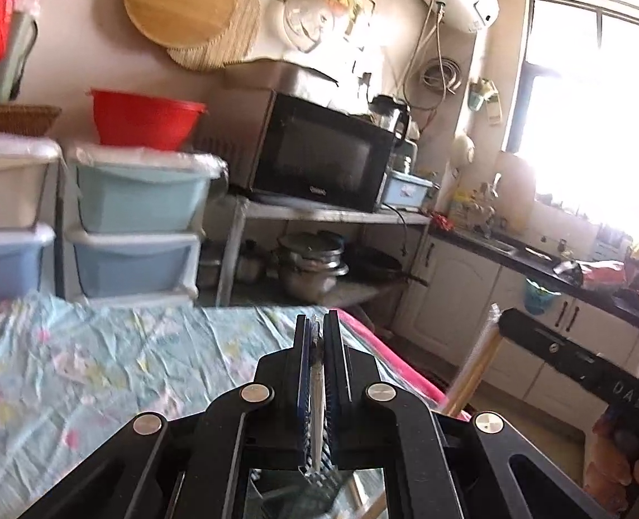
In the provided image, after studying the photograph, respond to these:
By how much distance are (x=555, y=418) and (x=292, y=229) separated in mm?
1635

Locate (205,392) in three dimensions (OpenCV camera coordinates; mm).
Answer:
(-169, 200, 468)

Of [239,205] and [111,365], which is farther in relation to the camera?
[239,205]

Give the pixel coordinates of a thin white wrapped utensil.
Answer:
(315,414)

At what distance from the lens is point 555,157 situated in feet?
5.739

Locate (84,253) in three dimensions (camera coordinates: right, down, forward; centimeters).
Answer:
(-48.7, -0.7, 59.6)

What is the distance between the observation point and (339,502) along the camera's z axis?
0.345m

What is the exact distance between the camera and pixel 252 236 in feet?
4.347

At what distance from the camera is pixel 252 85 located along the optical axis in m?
0.830

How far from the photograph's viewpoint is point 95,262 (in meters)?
0.611

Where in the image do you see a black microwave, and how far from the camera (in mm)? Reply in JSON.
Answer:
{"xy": [317, 158], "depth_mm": 866}

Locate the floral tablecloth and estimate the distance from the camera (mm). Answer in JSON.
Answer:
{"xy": [99, 370], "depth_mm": 423}

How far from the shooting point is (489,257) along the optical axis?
4.951 ft

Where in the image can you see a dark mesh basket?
[305, 498]

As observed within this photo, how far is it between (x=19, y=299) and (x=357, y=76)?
1.545m

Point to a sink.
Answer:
(518, 247)

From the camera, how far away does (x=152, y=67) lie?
0.789 meters

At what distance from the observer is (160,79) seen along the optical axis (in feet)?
2.706

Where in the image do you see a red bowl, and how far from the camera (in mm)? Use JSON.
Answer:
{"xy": [144, 119], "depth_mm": 587}

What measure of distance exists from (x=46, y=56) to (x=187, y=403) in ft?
2.891

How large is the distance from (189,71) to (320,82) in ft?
1.353

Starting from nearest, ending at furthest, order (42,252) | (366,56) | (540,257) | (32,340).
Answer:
(32,340)
(42,252)
(366,56)
(540,257)

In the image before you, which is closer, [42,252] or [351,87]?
[42,252]
